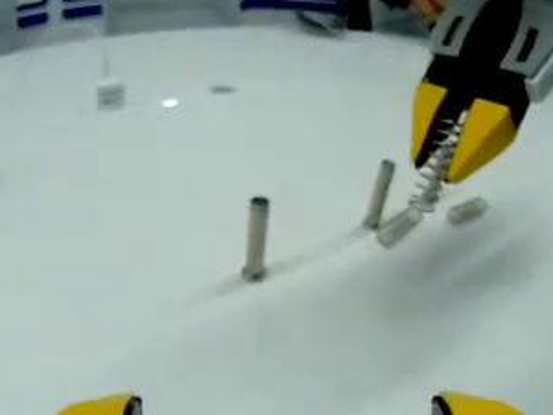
What is the depth value of point (185, 373)? Answer in cm. Digits only.
18.8
What's the 3D distance point (236, 179) to point (185, 373)? Answer in cm. Digits only.
20.0
distance from camera to point (236, 179)? Answer in cm. Digits only.
35.4
Depth comparison between point (332, 137) and point (428, 305): which is farther?
point (332, 137)
Depth estimate for point (482, 8), please. Answer in cm. Digits only.
18.7
